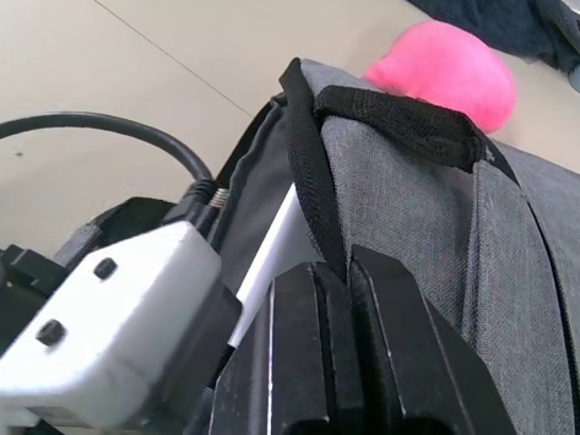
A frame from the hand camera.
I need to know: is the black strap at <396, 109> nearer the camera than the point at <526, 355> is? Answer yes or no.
no
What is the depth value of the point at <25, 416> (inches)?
4.0 inches
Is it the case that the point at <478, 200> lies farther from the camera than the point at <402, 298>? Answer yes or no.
yes
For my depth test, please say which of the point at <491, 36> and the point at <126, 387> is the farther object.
the point at <491, 36>
